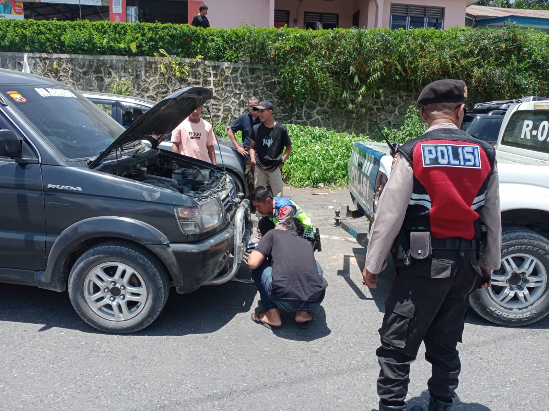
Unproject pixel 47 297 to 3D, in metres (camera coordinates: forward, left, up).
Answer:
(4.51, 2.14, -0.87)

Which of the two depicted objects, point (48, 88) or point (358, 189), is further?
point (358, 189)

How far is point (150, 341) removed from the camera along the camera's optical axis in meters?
3.80

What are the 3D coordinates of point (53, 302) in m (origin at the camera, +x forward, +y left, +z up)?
(4.42, 2.04, -0.90)

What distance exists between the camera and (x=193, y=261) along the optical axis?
3764mm

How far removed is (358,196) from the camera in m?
5.36

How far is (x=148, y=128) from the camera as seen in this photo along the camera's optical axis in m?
4.41

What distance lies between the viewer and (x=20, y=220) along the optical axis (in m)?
3.80

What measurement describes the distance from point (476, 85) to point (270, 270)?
10.7 meters

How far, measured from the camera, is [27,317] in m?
4.11

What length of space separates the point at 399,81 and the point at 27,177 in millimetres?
10804

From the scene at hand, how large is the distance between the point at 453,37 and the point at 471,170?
37.0 feet

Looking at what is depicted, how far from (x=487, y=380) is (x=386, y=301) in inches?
50.6

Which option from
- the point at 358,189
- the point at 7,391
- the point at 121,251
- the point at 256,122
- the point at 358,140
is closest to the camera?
the point at 7,391

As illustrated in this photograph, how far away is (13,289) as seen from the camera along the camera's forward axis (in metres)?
4.63

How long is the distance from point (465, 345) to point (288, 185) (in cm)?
603

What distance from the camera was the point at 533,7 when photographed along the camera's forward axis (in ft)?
116

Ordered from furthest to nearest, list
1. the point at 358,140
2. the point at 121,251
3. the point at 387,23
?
1. the point at 387,23
2. the point at 358,140
3. the point at 121,251

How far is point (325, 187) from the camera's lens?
9.48 metres

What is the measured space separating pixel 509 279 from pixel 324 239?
2757 millimetres

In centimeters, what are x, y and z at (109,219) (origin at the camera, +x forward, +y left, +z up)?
(368, 127, -10)

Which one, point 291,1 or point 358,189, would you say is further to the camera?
point 291,1

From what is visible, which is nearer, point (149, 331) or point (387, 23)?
point (149, 331)
